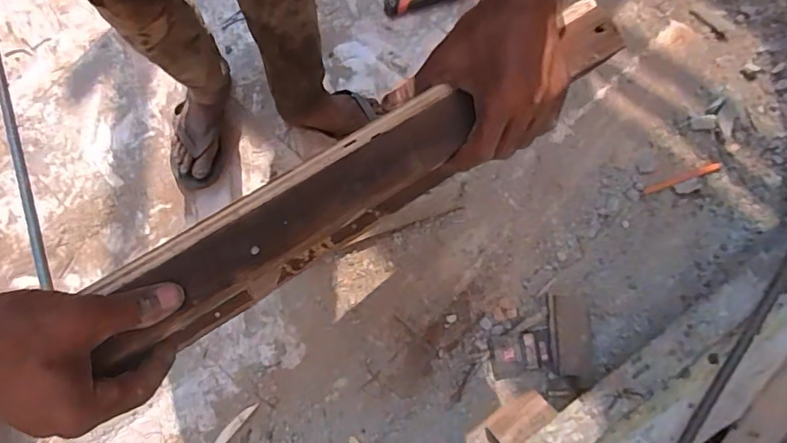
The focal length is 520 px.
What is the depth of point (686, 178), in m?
0.979
